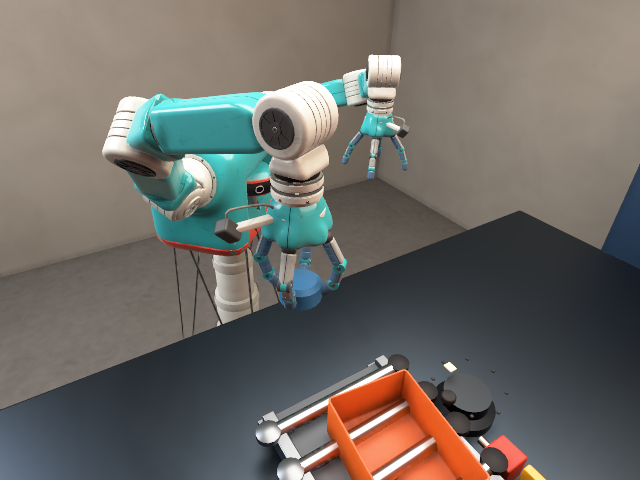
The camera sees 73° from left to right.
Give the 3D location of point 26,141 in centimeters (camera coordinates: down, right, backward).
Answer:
(-52.1, -155.2, -228.3)

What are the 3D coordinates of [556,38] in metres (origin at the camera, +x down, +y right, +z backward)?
(-1.034, 1.214, -2.216)

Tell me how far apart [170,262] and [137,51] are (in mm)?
1218

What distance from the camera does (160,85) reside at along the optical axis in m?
2.506

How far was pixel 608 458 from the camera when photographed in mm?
786

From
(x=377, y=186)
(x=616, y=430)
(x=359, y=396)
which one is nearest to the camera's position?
(x=359, y=396)

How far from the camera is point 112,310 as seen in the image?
231.8 centimetres

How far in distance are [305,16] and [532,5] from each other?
132.7 centimetres

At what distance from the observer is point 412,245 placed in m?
2.907

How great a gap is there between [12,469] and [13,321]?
1.822 metres

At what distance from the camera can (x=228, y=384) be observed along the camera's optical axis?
35.65 inches

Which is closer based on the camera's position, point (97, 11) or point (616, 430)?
point (616, 430)

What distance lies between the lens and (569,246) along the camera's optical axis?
1.377 metres

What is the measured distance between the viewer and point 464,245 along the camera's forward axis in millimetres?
1369

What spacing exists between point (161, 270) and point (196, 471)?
6.646 feet

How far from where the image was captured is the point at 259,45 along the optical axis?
8.872 ft

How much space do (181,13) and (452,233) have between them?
2.187m

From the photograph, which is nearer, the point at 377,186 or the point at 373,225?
the point at 373,225

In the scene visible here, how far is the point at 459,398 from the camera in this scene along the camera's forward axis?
823 millimetres

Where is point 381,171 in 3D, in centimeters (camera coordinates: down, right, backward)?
(-59.4, 53.3, -374.6)

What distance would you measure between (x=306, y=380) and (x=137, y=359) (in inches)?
14.93

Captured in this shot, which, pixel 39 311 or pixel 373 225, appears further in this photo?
pixel 373 225

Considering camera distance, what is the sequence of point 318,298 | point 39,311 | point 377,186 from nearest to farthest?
point 318,298 < point 39,311 < point 377,186
